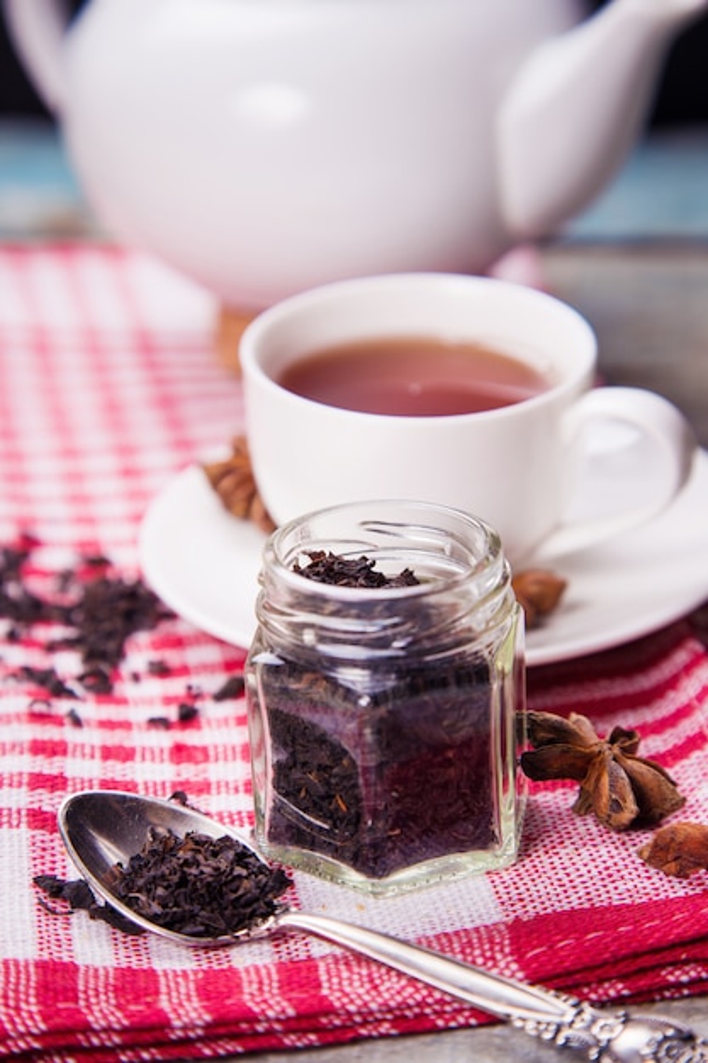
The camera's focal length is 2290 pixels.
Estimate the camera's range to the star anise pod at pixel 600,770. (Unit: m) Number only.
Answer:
0.406
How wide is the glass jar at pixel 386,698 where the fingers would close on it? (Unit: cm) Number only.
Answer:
4.6
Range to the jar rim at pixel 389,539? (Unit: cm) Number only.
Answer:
41.5
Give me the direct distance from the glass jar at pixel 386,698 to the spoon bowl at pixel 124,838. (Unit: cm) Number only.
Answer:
5.7
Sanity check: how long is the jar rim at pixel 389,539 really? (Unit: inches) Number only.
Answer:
1.6
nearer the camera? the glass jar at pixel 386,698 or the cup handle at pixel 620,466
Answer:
glass jar
